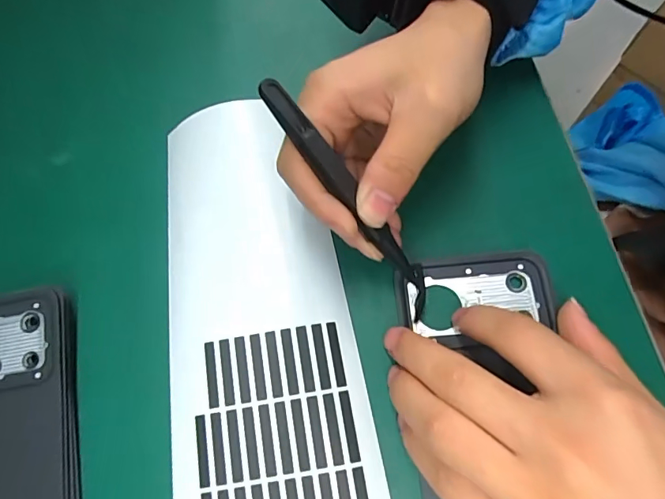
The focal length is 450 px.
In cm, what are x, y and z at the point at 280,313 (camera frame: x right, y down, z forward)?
(-2.5, 3.0, 21.6)

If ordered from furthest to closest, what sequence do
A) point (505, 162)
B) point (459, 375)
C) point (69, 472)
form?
point (505, 162), point (69, 472), point (459, 375)

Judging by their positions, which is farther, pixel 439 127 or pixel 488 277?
pixel 488 277

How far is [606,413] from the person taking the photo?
5.90 inches

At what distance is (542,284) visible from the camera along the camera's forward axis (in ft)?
0.736

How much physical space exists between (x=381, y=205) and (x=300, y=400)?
0.310 feet

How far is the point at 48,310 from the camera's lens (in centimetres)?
21.5

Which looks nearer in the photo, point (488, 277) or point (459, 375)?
point (459, 375)

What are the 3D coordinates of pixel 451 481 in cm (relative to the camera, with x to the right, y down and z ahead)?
(4.3, 8.5, 16.8)

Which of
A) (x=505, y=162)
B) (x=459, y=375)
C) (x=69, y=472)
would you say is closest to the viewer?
(x=459, y=375)

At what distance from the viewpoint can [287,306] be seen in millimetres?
217

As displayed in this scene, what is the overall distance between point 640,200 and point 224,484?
358 mm

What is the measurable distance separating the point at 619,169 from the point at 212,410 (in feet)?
1.273

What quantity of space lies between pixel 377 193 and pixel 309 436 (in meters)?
0.110

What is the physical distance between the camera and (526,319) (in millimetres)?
183

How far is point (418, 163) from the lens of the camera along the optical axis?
18.8cm

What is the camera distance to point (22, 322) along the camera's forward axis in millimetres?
211

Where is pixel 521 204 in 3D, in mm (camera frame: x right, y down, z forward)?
(103, -24, 252)

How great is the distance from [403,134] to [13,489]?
22.8 centimetres

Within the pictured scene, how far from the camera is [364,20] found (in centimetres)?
23.8

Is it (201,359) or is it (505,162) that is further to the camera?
(505,162)

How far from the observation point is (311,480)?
195 mm
